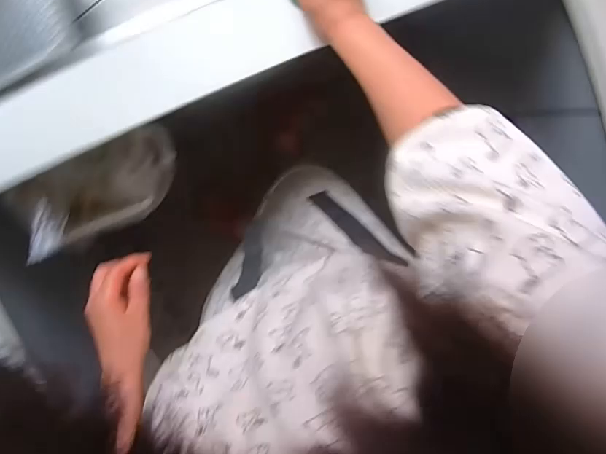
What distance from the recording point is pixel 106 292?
1.443 feet

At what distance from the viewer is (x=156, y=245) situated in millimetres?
1215

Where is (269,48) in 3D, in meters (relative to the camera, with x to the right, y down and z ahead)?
(-0.037, -0.204, 0.486)

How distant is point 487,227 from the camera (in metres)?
0.238

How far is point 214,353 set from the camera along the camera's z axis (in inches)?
15.17

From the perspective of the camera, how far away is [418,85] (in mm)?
377

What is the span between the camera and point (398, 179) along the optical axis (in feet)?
1.093

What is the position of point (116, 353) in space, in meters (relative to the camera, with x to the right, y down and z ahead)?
(-0.178, 0.134, 0.409)

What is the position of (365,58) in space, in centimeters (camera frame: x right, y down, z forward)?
(6.2, -15.8, 40.6)

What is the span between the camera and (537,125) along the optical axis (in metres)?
0.980

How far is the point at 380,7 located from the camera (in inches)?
20.40

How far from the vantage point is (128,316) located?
43.2 centimetres
